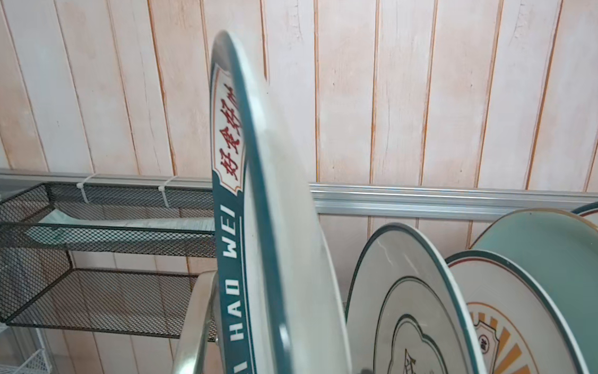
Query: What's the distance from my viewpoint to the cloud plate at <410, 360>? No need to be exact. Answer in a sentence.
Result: Its depth is about 0.22 m.
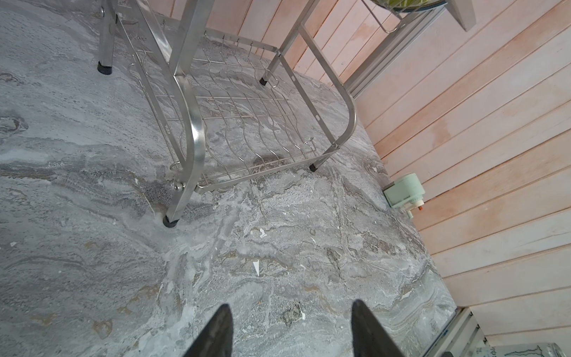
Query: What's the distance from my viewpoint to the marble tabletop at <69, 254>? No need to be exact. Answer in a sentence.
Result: Its depth is about 0.23 m.
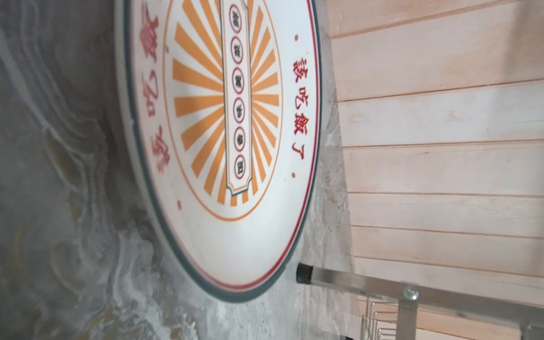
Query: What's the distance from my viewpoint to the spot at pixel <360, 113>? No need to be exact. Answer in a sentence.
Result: Its depth is about 0.41 m.
